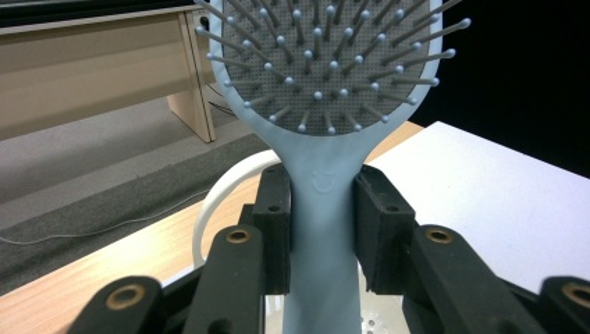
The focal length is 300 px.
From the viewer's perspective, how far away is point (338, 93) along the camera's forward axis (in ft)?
0.280

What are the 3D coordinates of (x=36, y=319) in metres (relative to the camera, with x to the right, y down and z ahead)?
(-0.227, 0.134, 0.265)

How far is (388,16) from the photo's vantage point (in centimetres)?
8.1

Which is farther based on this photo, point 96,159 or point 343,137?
point 96,159

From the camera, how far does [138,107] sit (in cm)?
207.8

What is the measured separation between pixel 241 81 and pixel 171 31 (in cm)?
144.9

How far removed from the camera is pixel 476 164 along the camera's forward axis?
393 millimetres

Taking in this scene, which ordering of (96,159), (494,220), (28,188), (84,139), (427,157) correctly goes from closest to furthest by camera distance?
(494,220)
(427,157)
(28,188)
(96,159)
(84,139)

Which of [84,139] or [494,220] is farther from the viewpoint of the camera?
[84,139]

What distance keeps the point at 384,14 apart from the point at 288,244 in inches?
2.59

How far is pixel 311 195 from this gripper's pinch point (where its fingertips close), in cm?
2.2

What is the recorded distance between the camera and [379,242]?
0.078 m

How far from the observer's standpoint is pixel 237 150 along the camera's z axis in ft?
5.426

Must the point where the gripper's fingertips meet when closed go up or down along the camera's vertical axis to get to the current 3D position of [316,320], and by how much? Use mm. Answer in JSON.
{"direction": "down", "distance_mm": 41}

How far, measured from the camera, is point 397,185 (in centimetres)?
36.3

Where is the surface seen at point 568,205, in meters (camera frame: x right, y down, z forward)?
(0.303, 0.042, 0.332)

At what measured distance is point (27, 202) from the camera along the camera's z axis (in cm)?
134.5

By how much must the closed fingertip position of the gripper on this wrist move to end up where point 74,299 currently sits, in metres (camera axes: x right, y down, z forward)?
(-0.214, 0.116, 0.164)

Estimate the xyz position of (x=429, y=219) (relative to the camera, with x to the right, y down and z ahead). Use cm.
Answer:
(14.3, 5.5, 32.0)

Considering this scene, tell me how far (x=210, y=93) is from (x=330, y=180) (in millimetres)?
2059

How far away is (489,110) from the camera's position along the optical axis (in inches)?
29.91

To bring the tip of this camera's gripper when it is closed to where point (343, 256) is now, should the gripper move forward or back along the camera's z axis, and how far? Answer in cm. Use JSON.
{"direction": "back", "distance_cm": 1.9}

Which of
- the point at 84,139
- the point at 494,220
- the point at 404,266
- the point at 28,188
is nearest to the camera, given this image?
the point at 404,266

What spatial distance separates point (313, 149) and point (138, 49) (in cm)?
144.5

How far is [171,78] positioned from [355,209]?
1.521m

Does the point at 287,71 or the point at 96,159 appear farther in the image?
the point at 96,159

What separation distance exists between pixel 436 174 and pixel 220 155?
4.504 feet
